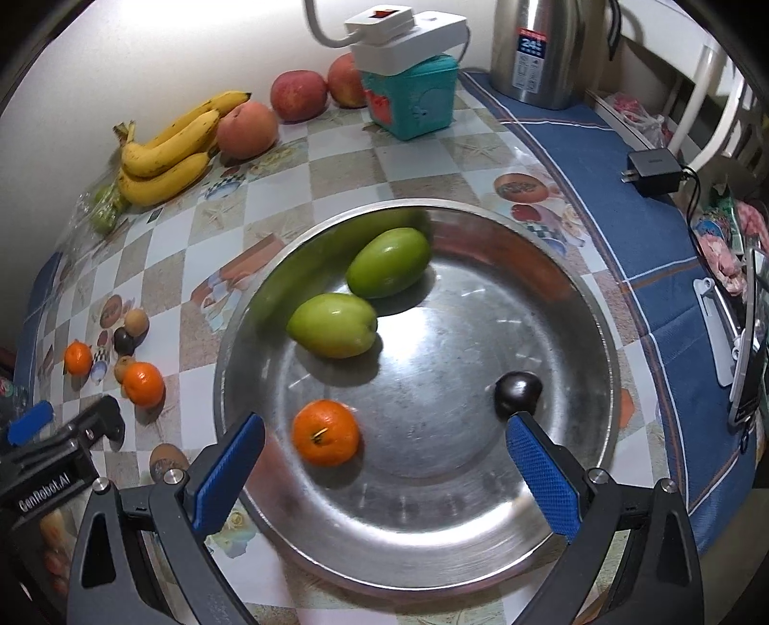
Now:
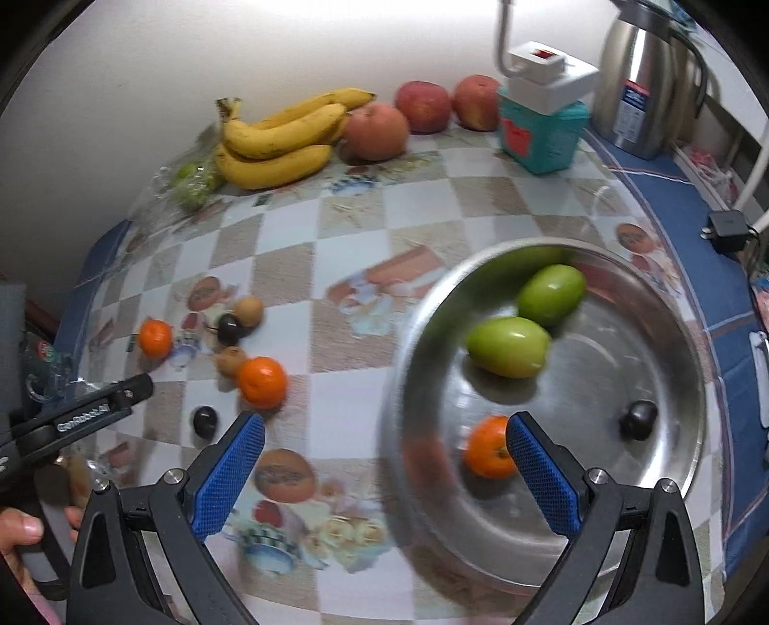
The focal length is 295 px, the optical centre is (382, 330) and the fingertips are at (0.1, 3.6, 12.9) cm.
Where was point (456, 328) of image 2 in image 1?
[286, 312]
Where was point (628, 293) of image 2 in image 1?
[497, 247]
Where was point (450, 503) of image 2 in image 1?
[292, 493]
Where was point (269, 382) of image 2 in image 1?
[146, 384]
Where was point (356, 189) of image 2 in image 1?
[225, 191]
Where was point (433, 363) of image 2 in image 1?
[266, 349]
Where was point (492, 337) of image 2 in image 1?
[304, 317]
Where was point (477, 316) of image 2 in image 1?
[308, 297]
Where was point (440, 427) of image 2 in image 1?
[279, 414]
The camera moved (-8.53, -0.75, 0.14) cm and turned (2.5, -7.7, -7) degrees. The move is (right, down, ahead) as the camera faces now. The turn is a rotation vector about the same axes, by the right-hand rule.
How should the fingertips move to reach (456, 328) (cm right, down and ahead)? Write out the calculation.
Same point in image 1: (286, 312)
Lens distortion: small
Corrected for the turn = (286, 312) rotated by (-2.5, 7.7, 7) degrees = (330, 316)
Parallax in x = 330 - 456 = -126 px
Pixels from centre = 330 - 382 = -52 px
Depth = (focal length × move right - pixels from centre × move ahead) / parallax = (295 × (-8.53) - (-52) × 0.14) / (-126) = (-2516.35 - (-7.28)) / (-126) = -2509.07 / (-126) = 19.9 cm
Right of the camera = (x - centre x) × depth / focal length = (456 - 382) × 19.9 / 295 = 5.0 cm
Down from the camera = (y - centre y) × depth / focal length = (328 - 330) × 19.9 / 295 = -0.1 cm
Offset = (right, down, depth) - fingertips = (5.0, -0.1, 19.9) - (0.1, 3.6, 12.9) = (4.9, -3.7, 7.0) cm
Between the fingers? no
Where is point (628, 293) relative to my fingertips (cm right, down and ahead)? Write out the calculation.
Same point in image 1: (497, 247)
Lens distortion: too large to triangulate
Estimated depth ≈ 16.7 cm
Right of the camera ≈ 18.9 cm
Down from the camera ≈ -2.9 cm
Offset = (right, down, depth) - fingertips = (18.9, -2.9, 16.7) - (0.1, 3.6, 12.9) = (18.8, -6.5, 3.8) cm
Between the fingers? no
